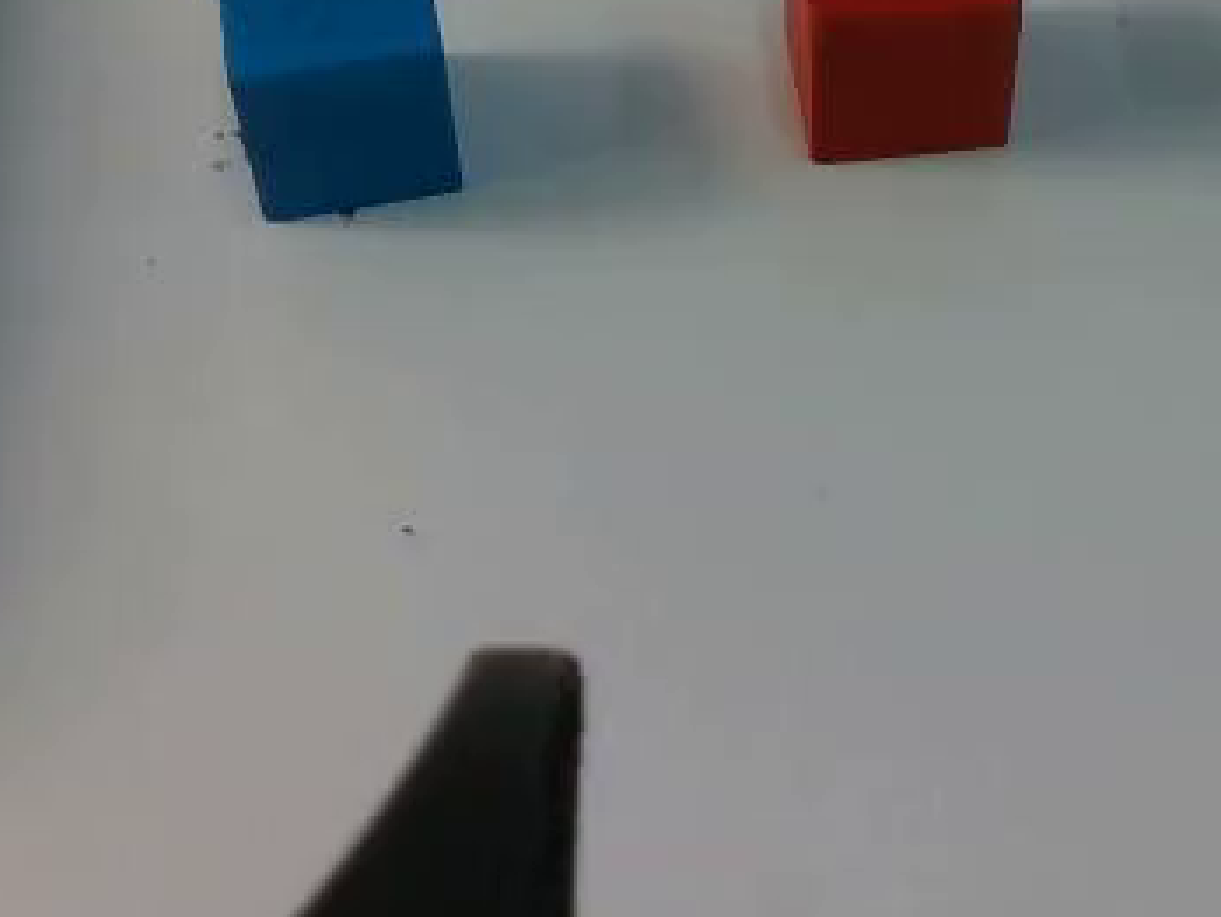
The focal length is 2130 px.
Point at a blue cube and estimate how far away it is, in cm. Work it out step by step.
Location: (337, 75)
Edges: (233, 84), (443, 47)
Apparent span = sqrt((443 - 233)**2 + (84 - 47)**2) = 213 px
Actual span ~ 4.8 cm
Depth = focal length * actual span / apparent span = 2130 * 4.8 / 213 = 48.0 cm
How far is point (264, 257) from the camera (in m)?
0.518
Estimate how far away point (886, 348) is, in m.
0.491
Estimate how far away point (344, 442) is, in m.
0.481
